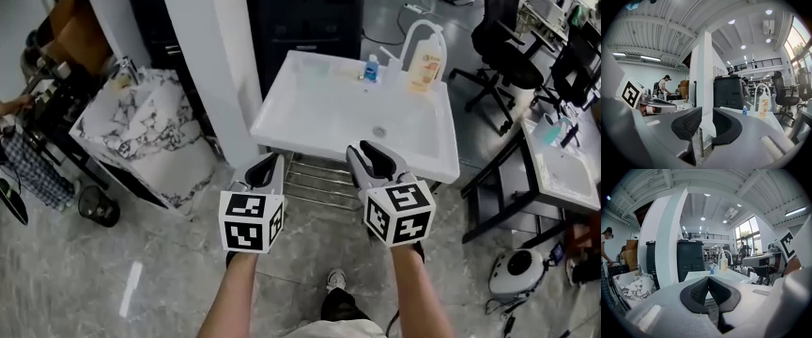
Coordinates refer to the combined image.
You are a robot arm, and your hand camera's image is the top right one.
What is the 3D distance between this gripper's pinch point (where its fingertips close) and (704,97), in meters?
0.67

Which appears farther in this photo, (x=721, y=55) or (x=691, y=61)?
(x=721, y=55)

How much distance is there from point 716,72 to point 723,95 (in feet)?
5.13

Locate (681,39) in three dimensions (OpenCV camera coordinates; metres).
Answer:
(-0.992, -1.645, 1.390)

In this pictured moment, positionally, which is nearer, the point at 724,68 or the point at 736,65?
the point at 724,68

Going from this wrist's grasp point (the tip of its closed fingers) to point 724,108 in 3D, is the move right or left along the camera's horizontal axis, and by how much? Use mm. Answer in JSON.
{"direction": "right", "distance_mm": 257}

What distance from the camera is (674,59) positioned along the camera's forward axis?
8.541ft

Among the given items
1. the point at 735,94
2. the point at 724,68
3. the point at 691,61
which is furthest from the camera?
the point at 724,68

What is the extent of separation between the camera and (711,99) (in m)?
0.87

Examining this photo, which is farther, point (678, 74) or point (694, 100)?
point (678, 74)

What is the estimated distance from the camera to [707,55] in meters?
0.88

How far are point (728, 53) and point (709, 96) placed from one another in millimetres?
6228

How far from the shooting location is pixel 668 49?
5.518 ft

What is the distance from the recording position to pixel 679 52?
6.886 ft

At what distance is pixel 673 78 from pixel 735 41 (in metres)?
6.24

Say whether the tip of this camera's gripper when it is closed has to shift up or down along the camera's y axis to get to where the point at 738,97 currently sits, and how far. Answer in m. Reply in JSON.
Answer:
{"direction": "down", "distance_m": 0.182}

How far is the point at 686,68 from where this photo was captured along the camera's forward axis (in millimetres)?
3463

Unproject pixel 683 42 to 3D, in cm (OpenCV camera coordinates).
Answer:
(-93.9, -162.7, 153.9)

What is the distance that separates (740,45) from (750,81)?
3803 mm

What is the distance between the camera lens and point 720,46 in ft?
14.02

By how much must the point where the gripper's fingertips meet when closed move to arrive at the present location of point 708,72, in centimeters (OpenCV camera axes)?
(1.5, -23.6, 74.7)

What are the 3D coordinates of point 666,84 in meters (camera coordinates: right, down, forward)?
(-2.815, 0.094, 2.841)

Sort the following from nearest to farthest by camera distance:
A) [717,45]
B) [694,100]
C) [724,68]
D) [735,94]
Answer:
[735,94] < [694,100] < [724,68] < [717,45]

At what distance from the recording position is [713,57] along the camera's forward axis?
100.81 inches

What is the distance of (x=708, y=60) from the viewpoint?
2.894 ft

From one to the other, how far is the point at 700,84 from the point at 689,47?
5.555 feet

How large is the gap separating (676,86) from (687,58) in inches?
86.15
